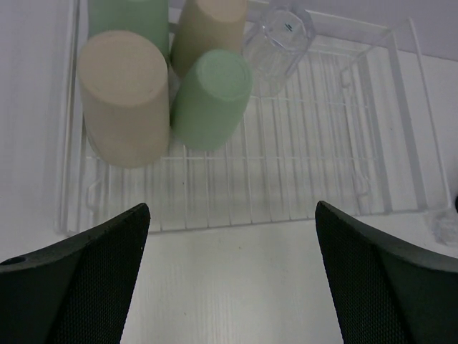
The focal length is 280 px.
**Suppose the mint green cup at column 210, row 102 and the beige cup at column 122, row 66 swapped spots. In the image, which side of the mint green cup at column 210, row 102 would the beige cup at column 122, row 66 then be on: right or left?**
right

**If this photo were flipped vertically, would the beige cup at column 122, row 66 appear on the right or left side of the gripper?**
left

